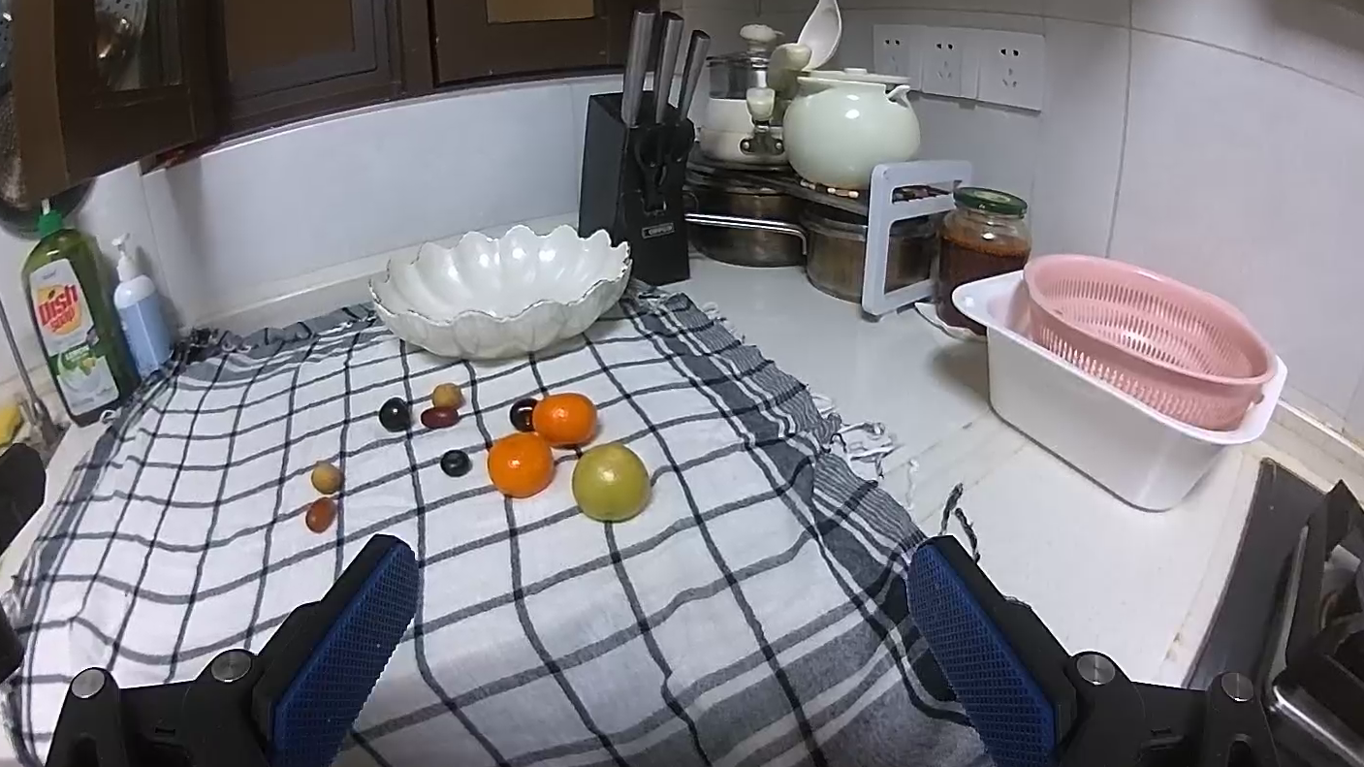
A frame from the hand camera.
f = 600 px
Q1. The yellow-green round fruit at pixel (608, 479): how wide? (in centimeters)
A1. ~4.8 cm

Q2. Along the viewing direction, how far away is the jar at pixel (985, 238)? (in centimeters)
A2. ~53.9 cm

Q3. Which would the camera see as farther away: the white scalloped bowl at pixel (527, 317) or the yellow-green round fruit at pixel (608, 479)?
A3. the white scalloped bowl

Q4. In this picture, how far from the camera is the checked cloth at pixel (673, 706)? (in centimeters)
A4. ~25.5 cm

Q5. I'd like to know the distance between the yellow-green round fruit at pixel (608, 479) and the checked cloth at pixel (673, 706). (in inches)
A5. ~5.6 in

